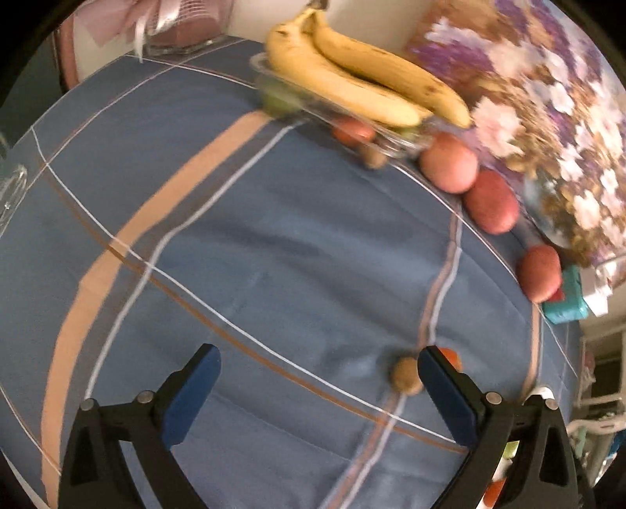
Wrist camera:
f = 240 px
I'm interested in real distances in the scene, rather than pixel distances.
Any idea how far point (378, 444) is from point (429, 105)?
About 291mm
What's the camera depth reading for point (378, 444)?
About 139mm
Give me the direct distance from point (314, 398) to point (367, 195).
About 165mm
